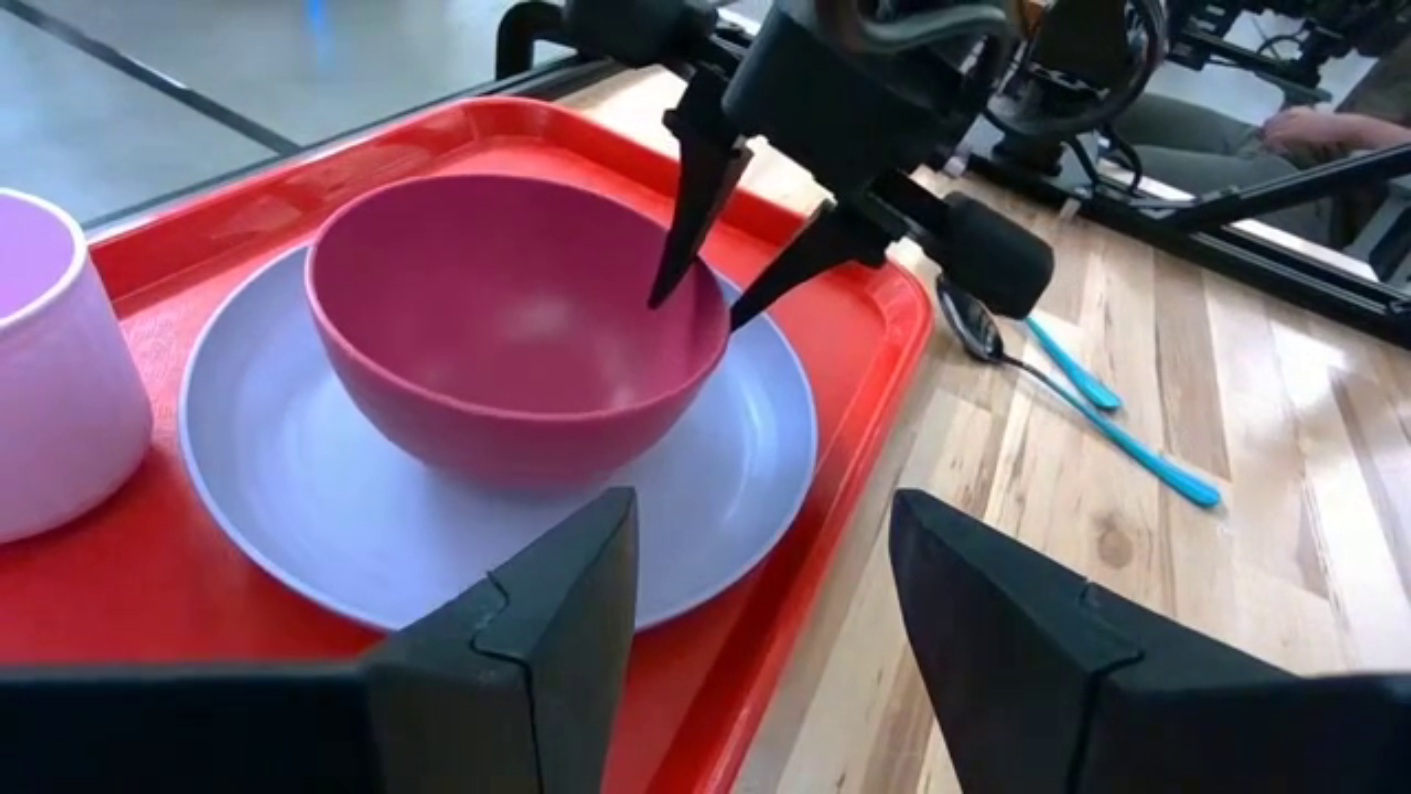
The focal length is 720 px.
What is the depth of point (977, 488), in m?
0.364
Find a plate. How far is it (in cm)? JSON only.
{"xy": [364, 528], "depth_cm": 26.8}
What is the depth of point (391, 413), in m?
0.222
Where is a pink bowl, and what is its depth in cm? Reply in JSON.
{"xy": [512, 365], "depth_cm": 30.9}
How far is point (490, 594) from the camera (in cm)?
7.2
